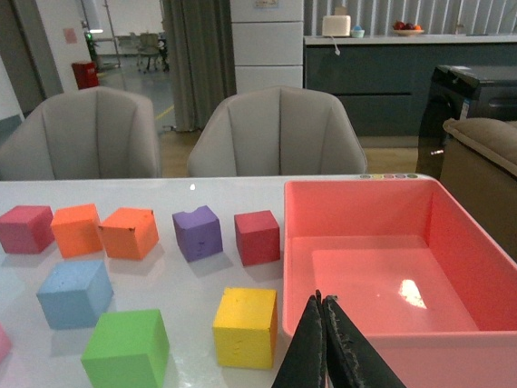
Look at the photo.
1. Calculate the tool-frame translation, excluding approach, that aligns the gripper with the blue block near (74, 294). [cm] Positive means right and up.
[-25.1, -21.8]
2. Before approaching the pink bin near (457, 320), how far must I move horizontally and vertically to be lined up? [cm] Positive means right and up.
[21.5, -26.0]
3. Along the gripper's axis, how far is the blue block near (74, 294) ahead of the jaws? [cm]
24.9
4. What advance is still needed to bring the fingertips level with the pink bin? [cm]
25.2
